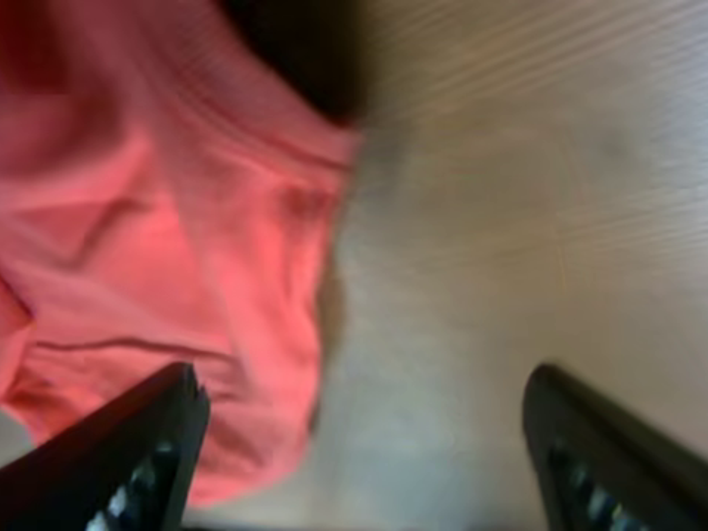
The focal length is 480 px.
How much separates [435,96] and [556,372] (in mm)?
65

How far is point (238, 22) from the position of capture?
10.8 centimetres

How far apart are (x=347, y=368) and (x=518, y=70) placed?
0.438 ft

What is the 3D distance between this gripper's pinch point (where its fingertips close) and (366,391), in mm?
114

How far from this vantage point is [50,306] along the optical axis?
0.212m

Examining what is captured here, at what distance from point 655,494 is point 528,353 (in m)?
0.104

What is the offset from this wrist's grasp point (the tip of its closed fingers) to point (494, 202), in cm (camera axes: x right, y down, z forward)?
(3.6, -5.1, 3.1)

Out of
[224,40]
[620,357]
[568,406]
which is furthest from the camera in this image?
[620,357]

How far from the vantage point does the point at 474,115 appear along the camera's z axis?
11.0 centimetres

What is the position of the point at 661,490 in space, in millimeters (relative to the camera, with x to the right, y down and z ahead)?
(40, 29, 60)

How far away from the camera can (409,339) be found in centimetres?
17.5

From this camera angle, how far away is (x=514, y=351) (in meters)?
0.165

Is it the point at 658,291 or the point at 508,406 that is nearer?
the point at 658,291

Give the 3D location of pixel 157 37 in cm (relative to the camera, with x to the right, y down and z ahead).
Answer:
(-4.4, -5.1, 10.6)

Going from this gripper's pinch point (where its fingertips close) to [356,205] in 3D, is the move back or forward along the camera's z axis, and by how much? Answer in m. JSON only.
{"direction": "forward", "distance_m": 0.042}

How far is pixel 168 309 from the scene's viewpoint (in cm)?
18.0

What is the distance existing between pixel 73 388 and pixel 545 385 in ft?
0.885

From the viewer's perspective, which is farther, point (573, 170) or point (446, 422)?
point (446, 422)

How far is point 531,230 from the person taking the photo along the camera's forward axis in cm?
12.9

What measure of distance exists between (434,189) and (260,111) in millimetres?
48

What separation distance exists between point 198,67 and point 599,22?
0.084m

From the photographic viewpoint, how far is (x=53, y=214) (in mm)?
157

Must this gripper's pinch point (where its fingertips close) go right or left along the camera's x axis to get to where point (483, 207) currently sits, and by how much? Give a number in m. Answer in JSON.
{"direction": "right", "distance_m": 0.033}

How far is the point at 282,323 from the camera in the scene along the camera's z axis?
160mm

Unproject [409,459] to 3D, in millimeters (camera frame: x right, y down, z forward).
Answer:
(28, 99, 244)

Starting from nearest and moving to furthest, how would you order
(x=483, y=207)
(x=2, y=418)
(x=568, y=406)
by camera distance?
(x=568, y=406) → (x=483, y=207) → (x=2, y=418)

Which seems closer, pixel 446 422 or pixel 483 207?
pixel 483 207
